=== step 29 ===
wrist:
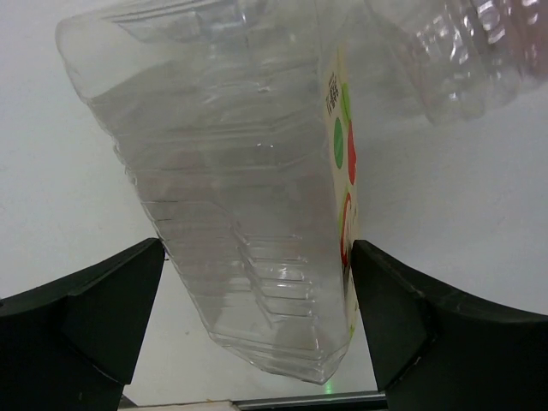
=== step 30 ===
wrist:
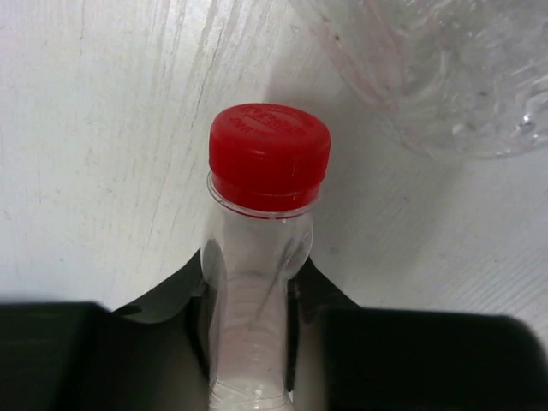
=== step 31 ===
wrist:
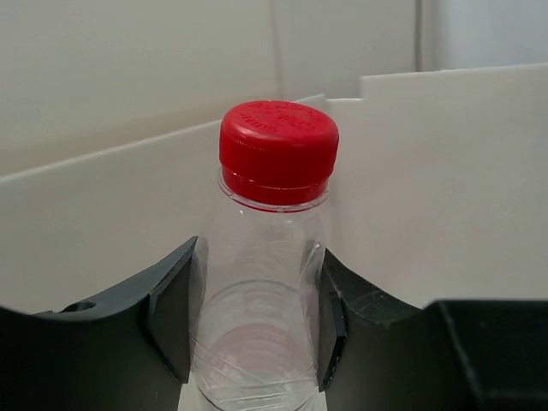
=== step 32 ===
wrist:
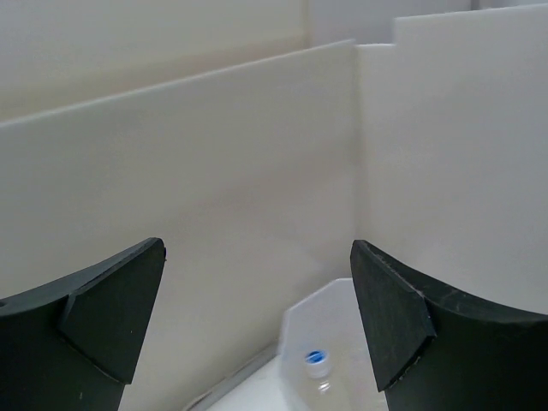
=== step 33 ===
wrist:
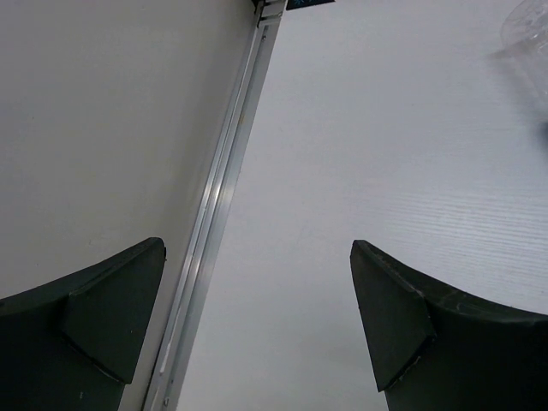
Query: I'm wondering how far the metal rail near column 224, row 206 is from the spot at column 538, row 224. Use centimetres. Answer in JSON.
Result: {"estimate_cm": 34.1}
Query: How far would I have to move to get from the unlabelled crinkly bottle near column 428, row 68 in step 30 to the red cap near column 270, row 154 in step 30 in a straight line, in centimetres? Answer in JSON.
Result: {"estimate_cm": 6.2}
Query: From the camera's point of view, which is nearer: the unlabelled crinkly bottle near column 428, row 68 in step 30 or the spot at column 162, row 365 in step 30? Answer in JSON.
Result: {"estimate": "spot at column 162, row 365 in step 30"}
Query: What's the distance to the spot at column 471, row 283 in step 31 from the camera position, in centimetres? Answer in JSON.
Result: {"estimate_cm": 58.4}
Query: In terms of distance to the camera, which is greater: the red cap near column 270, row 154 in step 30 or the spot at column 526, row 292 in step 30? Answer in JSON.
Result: {"estimate": "spot at column 526, row 292 in step 30"}
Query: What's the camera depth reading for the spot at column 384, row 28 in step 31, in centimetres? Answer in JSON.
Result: {"estimate_cm": 81.7}
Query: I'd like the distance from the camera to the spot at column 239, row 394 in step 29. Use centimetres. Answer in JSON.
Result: {"estimate_cm": 37.2}
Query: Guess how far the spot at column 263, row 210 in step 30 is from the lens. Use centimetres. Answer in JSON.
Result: {"estimate_cm": 10.2}
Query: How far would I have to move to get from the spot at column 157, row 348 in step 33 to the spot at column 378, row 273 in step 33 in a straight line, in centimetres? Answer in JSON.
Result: {"estimate_cm": 41.8}
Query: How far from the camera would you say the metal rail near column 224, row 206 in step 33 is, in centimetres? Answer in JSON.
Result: {"estimate_cm": 46.2}
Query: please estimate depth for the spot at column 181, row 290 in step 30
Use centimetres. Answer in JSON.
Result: {"estimate_cm": 9.3}
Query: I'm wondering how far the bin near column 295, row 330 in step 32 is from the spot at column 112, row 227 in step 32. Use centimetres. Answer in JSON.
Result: {"estimate_cm": 26.7}
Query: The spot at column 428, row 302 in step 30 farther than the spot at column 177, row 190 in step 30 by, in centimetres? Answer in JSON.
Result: {"estimate_cm": 2.4}
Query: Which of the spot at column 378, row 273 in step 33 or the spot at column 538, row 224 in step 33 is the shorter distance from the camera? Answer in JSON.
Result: {"estimate": "spot at column 378, row 273 in step 33"}
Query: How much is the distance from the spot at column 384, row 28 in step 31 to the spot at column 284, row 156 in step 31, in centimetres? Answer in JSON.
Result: {"estimate_cm": 88.6}
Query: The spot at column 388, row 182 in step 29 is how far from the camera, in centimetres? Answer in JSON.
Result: {"estimate_cm": 19.0}
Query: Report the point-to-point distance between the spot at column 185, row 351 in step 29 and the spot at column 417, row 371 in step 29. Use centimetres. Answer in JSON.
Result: {"estimate_cm": 29.3}
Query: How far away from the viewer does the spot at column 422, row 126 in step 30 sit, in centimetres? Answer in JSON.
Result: {"estimate_cm": 11.9}
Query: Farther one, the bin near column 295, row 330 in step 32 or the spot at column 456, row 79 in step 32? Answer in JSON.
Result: {"estimate": "spot at column 456, row 79 in step 32"}
